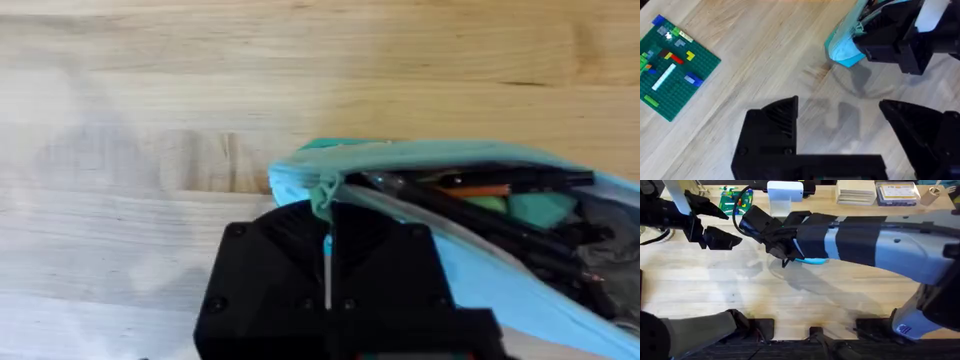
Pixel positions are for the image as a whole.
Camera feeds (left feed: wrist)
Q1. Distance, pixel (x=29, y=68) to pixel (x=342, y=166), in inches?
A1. ~11.4in.

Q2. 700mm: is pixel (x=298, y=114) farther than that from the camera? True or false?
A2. False.

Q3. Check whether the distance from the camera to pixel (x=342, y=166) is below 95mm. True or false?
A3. False.

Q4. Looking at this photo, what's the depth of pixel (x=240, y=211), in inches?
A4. ~10.8in.

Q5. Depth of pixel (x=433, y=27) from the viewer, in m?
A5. ~0.272m.

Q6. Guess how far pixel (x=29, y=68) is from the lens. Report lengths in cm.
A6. ~30.1cm.

